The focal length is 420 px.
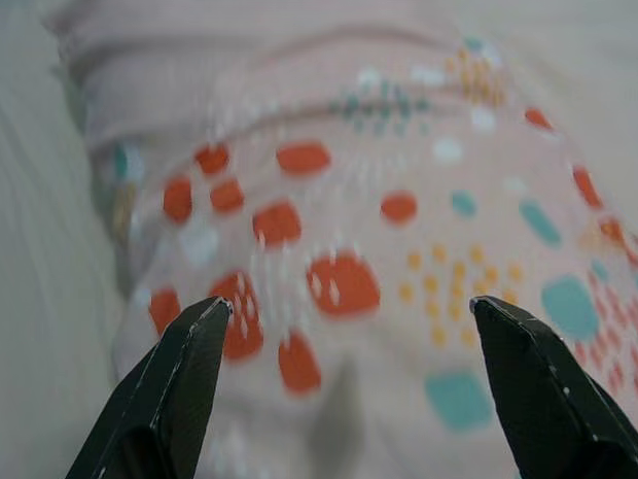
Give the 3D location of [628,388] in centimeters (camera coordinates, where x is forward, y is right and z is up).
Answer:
(17.9, 13.4, -6.5)

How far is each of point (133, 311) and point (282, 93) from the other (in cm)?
14.9

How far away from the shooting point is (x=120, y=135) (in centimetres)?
28.4

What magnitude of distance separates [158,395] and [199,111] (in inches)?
8.68

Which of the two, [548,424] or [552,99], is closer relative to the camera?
[548,424]

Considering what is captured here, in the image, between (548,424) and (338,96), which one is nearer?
(548,424)

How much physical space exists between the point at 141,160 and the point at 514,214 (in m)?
0.224

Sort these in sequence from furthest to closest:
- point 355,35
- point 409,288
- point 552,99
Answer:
point 552,99
point 355,35
point 409,288

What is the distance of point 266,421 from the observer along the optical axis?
174 mm

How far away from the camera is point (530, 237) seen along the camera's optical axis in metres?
0.204

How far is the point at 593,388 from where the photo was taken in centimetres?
7.3

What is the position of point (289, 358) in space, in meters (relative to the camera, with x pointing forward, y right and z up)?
(0.179, -0.012, -0.051)

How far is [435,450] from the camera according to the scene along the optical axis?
0.543 ft

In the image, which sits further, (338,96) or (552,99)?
(552,99)

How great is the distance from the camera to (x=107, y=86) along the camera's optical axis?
12.15 inches

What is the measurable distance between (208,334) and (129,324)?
0.146 metres

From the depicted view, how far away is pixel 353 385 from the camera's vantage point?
0.571ft

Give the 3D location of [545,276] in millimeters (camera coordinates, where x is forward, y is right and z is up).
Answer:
(193, 106, -17)

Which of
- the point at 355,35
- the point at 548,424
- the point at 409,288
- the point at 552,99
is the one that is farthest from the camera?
the point at 552,99

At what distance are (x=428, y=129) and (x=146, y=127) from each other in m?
0.182

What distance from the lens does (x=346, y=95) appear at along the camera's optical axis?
0.243m

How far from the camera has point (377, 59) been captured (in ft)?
0.843

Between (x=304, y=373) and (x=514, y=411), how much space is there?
10.0 centimetres
